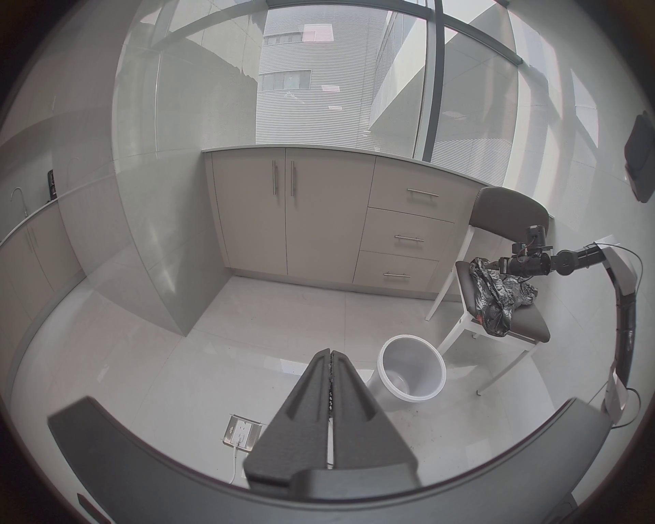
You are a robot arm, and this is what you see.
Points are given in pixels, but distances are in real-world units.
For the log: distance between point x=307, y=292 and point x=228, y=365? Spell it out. fifty-nine centimetres
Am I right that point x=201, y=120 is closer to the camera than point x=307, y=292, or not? yes
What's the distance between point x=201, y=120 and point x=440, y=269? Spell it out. one hundred forty-two centimetres
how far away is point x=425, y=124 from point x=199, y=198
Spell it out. one hundred thirty-six centimetres
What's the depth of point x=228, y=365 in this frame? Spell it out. sixty-three centimetres
